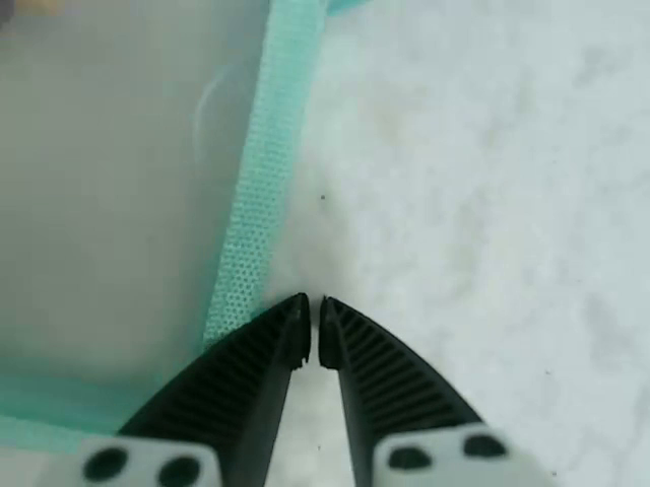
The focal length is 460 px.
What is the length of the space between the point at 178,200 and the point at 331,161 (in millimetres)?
44

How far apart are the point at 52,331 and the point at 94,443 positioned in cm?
6.9

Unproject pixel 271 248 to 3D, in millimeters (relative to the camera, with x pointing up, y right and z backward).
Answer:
(-1, -18, -131)

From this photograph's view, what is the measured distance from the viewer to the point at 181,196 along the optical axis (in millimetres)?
128

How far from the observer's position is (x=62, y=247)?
128 millimetres

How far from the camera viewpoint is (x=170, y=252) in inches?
5.12

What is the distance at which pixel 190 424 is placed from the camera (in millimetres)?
85

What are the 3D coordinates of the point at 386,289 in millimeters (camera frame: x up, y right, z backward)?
(-14, 15, -135)

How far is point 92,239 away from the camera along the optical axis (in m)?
0.128

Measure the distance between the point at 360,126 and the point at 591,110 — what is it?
6.5 centimetres

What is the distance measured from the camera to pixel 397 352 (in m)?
0.105

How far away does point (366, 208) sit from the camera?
0.430 feet

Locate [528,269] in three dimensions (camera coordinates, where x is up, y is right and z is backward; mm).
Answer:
(-8, 57, -136)

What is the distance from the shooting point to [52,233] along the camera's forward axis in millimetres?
127

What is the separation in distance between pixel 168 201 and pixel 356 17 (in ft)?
0.234

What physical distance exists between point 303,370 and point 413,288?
0.041 m

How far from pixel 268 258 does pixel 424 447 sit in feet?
0.234

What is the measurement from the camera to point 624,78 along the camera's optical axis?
0.417ft
